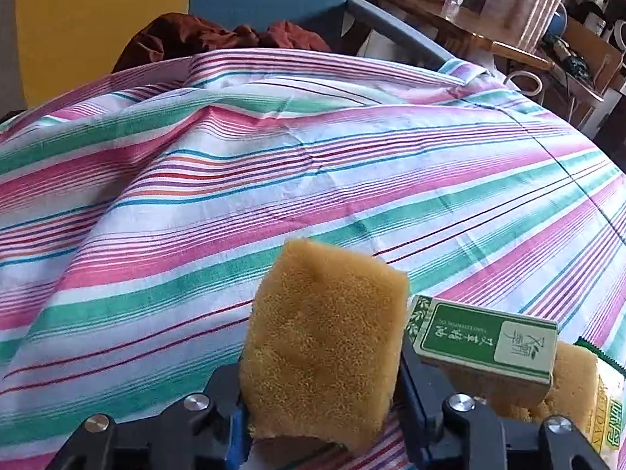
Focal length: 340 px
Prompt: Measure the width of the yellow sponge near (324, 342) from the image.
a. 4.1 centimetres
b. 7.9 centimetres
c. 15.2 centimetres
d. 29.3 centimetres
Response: a

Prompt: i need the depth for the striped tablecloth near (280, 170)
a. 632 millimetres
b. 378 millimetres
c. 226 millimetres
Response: c

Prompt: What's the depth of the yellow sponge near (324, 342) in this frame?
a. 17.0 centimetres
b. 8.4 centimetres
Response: b

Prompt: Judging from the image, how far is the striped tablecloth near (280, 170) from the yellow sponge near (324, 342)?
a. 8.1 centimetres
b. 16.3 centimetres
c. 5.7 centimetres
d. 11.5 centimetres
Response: b

